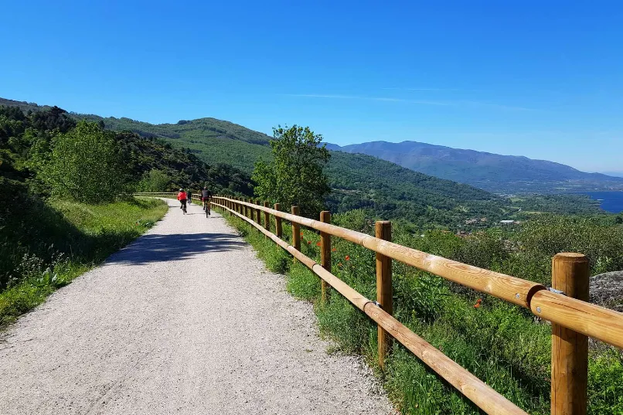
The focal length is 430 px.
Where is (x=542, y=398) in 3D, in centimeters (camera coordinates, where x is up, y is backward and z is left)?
(-139, -309, -168)

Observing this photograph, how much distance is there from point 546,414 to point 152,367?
3.43 m

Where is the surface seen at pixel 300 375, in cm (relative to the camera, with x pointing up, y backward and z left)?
(-158, -398, 11)

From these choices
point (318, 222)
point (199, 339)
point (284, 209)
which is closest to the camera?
point (199, 339)

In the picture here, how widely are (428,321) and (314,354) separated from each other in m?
1.34

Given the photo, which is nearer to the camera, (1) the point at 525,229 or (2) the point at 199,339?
(2) the point at 199,339

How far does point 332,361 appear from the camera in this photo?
4.26 m

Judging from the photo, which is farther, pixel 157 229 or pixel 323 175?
pixel 323 175

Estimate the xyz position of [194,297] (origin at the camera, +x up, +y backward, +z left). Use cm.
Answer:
(-144, -676, 186)

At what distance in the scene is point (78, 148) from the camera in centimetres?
3225

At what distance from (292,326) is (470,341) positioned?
2.23 meters

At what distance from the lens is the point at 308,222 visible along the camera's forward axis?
21.8ft

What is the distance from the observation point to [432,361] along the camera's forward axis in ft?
9.48

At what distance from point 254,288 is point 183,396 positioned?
12.1ft

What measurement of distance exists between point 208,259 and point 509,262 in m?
13.3

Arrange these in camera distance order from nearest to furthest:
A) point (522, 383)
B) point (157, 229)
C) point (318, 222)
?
point (522, 383)
point (318, 222)
point (157, 229)

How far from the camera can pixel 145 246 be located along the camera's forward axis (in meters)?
12.6

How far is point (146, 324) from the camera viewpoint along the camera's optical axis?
555 centimetres

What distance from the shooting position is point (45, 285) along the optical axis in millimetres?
7332

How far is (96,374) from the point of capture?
13.4 feet

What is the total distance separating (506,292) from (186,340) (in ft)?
12.4

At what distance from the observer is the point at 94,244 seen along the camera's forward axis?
11594 mm
